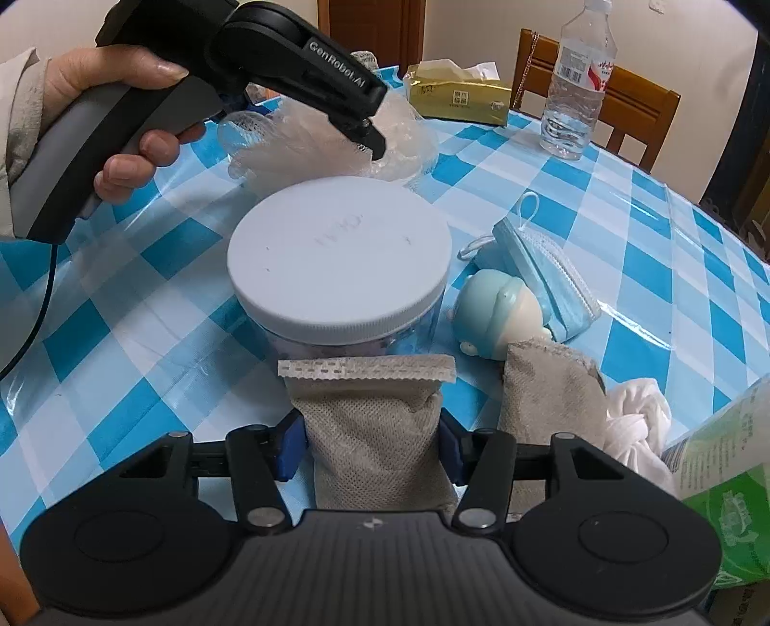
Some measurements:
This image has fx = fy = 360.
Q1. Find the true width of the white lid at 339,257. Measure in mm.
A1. Around 90 mm across.

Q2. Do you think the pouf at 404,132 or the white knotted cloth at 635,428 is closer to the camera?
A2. The white knotted cloth, it seems.

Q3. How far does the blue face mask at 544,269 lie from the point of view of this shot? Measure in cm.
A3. 19 cm.

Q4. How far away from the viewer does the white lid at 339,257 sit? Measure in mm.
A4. It's 138 mm away.

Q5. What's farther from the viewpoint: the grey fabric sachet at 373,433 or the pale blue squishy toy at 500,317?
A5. The pale blue squishy toy, by depth.

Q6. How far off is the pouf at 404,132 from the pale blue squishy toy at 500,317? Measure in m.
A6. It's about 0.14 m.

